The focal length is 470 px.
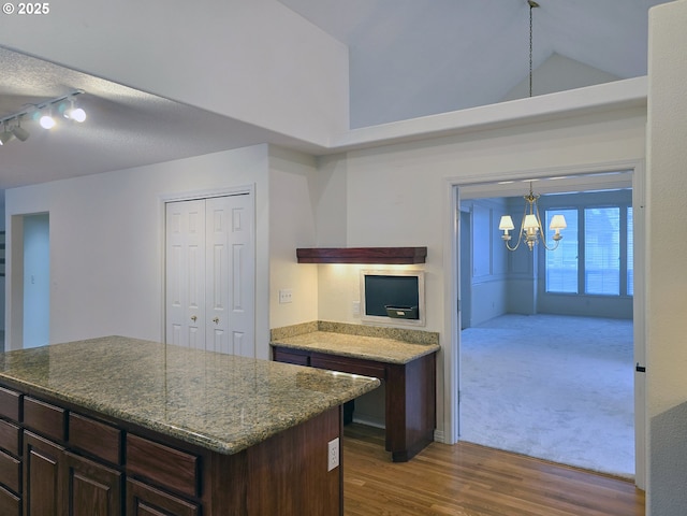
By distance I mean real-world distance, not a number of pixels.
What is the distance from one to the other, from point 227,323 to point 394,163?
6.74 feet

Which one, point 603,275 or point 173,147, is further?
point 603,275

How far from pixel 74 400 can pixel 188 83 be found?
192cm

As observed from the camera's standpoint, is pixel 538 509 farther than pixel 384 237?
No

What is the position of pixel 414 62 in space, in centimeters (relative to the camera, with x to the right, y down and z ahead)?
(74, -203, 485)

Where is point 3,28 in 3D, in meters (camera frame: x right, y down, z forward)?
(-1.52, -1.03, 2.09)

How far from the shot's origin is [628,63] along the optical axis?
16.7ft

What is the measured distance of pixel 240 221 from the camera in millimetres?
4105

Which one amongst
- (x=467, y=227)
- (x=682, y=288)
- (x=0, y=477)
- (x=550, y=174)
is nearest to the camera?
(x=682, y=288)

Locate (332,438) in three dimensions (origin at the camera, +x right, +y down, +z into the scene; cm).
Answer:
(-5, 76, 197)

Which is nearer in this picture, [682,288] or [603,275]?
[682,288]

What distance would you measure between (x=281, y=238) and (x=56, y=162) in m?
2.58

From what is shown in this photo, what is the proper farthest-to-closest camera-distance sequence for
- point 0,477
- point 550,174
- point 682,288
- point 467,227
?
point 467,227
point 550,174
point 0,477
point 682,288

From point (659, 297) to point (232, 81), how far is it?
2.74 m

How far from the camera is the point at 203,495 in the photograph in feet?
5.12

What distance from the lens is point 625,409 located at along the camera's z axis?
14.7 ft

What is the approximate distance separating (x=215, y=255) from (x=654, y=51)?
140 inches

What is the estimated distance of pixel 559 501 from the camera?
286cm

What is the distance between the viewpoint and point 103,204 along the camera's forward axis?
523 centimetres

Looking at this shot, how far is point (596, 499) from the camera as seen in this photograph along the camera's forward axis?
2879 millimetres

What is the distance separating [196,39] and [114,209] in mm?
2856

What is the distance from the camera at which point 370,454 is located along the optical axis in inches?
141

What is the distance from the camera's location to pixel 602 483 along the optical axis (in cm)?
308
